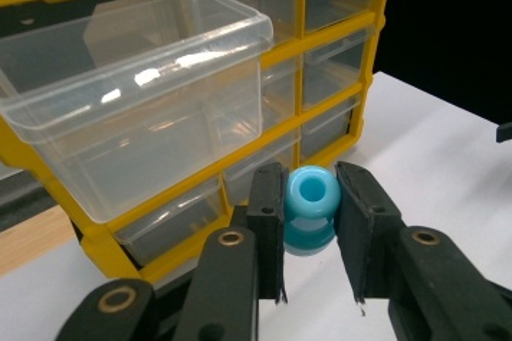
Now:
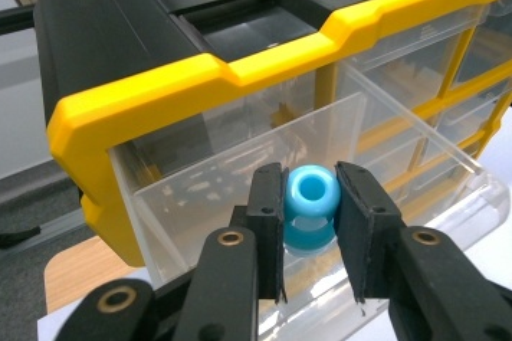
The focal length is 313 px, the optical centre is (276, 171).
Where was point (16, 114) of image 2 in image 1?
out of view
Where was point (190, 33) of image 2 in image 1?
out of view
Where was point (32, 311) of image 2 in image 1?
out of view
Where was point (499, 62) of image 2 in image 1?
[347, 14]
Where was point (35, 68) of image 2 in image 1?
out of view
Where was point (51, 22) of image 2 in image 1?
out of view
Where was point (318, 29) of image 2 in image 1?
out of view
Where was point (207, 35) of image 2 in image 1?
out of view
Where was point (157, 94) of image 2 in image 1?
out of view
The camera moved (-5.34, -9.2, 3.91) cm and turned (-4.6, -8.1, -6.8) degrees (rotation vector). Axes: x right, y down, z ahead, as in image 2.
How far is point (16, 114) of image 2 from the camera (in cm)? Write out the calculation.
Same point in image 1: out of view, so can't triangulate
Depth by eye ≈ 113.0 cm
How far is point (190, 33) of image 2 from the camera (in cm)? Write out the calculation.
Same point in image 1: out of view, so can't triangulate
Depth by eye ≈ 15.1 cm
